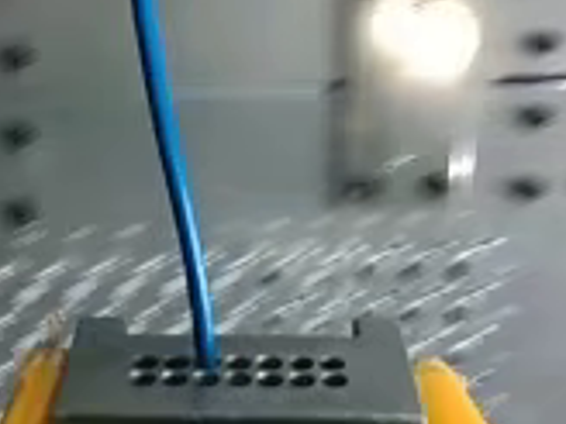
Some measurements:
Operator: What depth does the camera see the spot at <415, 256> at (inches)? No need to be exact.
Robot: 17 inches
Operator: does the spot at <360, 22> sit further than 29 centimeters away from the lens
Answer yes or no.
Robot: yes
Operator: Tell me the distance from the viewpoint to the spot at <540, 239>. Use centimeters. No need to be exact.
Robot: 45 centimeters
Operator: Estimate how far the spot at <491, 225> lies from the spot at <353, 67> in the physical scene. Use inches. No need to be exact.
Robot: 4 inches
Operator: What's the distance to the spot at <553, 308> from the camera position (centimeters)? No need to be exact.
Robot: 46 centimeters
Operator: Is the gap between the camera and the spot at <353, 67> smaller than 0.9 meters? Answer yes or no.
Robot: yes
